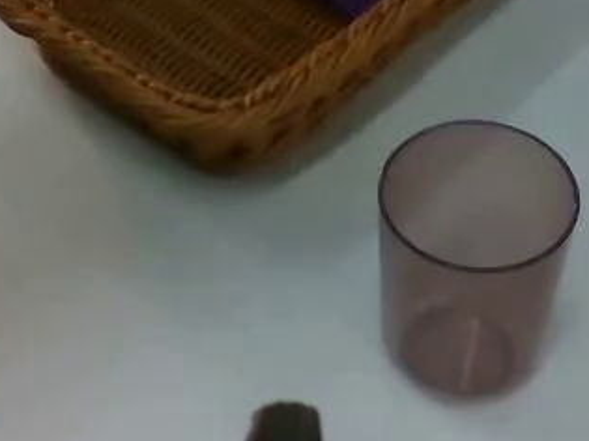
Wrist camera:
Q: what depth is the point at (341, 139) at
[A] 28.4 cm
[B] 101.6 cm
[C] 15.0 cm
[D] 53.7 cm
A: D
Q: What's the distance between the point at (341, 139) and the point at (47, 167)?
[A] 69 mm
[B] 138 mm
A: B
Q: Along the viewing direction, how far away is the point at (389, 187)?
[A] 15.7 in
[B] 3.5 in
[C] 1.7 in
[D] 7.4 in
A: A
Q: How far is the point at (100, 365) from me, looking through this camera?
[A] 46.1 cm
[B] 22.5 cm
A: A
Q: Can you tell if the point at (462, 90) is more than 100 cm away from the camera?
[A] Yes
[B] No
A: B
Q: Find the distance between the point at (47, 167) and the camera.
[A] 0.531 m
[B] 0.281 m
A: A
